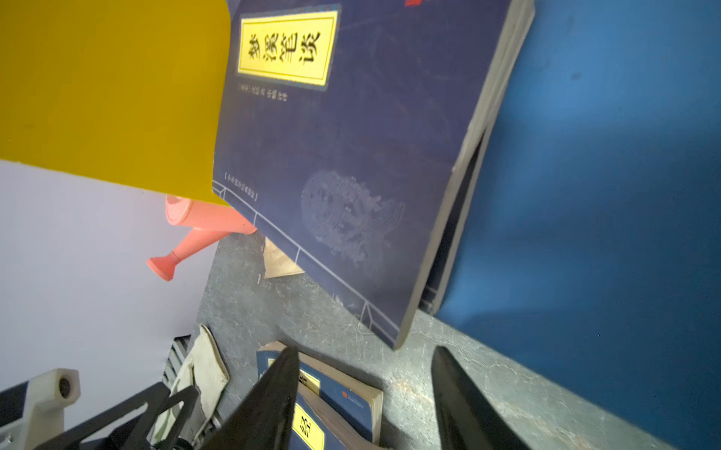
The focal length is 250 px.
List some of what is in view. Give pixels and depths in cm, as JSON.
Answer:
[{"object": "yellow label", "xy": [288, 48], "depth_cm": 14.3}]

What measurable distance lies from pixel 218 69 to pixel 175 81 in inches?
1.24

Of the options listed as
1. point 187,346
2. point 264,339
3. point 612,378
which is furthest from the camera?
point 187,346

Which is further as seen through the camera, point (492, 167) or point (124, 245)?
point (124, 245)

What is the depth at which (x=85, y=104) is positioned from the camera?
143 millimetres

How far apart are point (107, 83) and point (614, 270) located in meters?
0.255

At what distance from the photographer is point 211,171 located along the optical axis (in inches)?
7.95

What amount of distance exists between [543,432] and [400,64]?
257mm

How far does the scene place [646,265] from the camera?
76 millimetres

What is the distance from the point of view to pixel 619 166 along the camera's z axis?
8.2 cm

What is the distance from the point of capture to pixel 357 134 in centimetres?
11.1

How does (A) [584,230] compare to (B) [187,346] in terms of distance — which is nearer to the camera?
(A) [584,230]

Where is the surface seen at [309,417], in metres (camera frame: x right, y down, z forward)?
(-0.061, 0.209, 0.280)

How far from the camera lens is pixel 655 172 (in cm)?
7.7

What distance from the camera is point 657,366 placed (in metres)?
0.072

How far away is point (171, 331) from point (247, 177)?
584 mm

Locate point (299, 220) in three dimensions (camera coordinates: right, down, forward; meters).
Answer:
(-0.035, 0.002, 0.136)

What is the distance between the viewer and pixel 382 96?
103 millimetres
